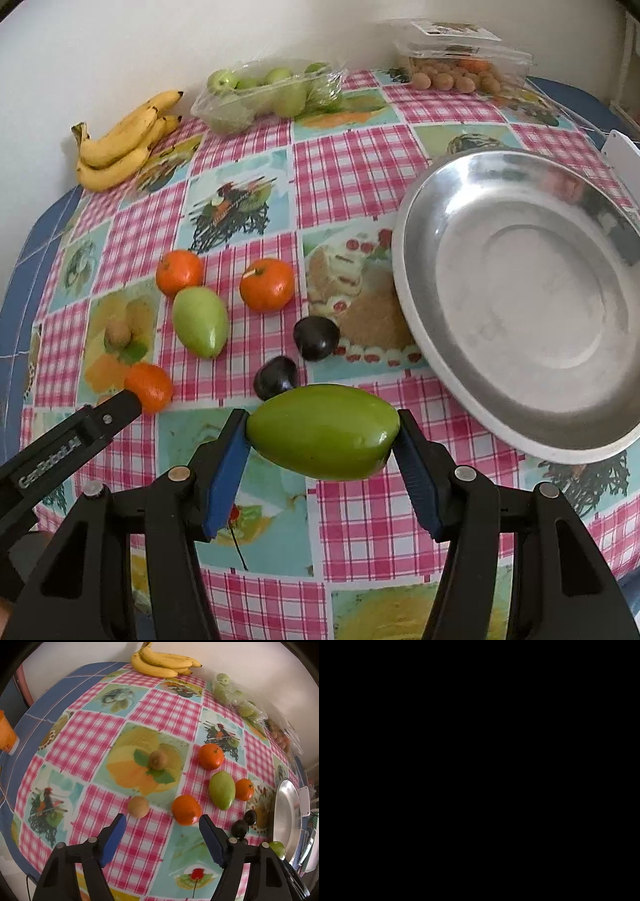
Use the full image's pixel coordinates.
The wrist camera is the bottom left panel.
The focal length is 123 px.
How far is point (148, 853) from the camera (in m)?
0.13
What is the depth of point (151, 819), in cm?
14.6
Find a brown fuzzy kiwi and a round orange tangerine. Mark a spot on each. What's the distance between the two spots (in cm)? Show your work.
Brown fuzzy kiwi: pixel (139, 807), depth ≈ 13.0 cm
Round orange tangerine: pixel (186, 809), depth ≈ 12.7 cm
Difference across the image ≈ 5.1 cm
Depth difference = 13.0 − 12.7 = 0.3 cm
Total distance = √(difference across the image² + depth difference²) = √(5.1² + 0.3²) = 5.1 cm
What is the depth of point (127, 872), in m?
0.12
